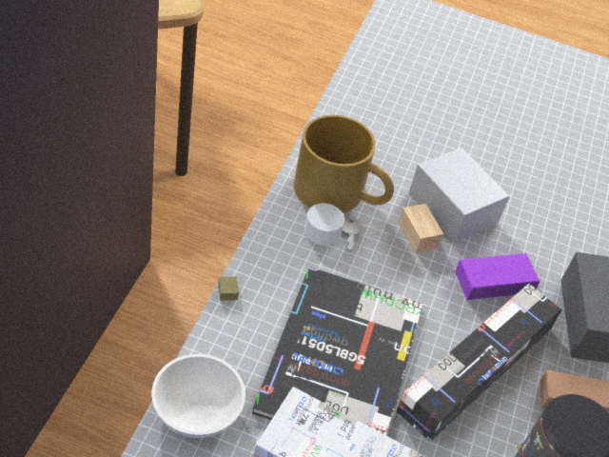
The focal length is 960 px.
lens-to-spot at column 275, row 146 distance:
92.5 inches
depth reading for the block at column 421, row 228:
41.3 inches
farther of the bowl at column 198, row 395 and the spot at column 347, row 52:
The spot at column 347, row 52
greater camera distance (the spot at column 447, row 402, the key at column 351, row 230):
The key at column 351, row 230
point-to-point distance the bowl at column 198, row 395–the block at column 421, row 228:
12.4 inches
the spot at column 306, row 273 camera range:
39.5 inches
